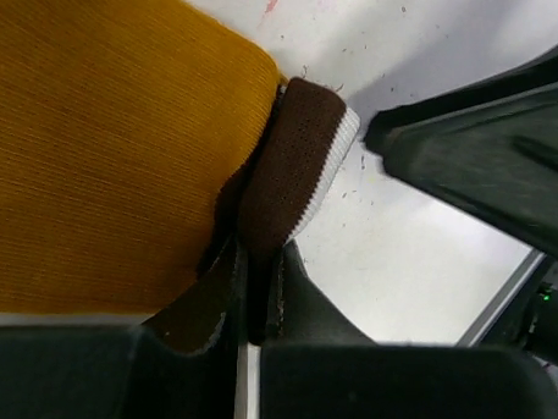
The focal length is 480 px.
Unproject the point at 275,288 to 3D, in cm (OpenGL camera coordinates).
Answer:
(-0.1, -1.7, -10.1)

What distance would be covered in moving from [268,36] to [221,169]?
0.141 ft

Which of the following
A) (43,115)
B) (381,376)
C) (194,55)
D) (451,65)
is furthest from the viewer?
(451,65)

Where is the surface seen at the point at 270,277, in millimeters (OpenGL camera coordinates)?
(-2, -15, -107)

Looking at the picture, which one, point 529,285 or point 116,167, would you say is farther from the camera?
point 529,285

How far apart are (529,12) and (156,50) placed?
0.25 meters

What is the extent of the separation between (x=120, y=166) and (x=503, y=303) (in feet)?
1.16

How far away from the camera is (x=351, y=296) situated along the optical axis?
0.22m

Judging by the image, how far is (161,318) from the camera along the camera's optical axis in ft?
0.28

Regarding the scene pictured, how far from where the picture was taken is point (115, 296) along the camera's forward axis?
0.417 feet

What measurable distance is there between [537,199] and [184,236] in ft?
0.33

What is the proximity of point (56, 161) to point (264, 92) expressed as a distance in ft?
0.20

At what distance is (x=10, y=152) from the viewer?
10.1 centimetres

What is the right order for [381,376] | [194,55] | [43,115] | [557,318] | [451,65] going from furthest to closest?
[557,318] > [451,65] > [194,55] > [43,115] > [381,376]

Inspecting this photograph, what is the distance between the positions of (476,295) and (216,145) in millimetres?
274

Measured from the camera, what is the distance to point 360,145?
7.57 inches

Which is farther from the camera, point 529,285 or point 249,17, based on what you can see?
point 529,285

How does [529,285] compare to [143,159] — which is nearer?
[143,159]

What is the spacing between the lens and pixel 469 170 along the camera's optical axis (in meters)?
0.13

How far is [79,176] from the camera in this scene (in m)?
0.11

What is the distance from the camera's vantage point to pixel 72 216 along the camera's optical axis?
0.376 ft

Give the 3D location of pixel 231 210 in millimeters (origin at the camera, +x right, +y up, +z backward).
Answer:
(-15, 0, -149)

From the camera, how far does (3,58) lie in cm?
9.4
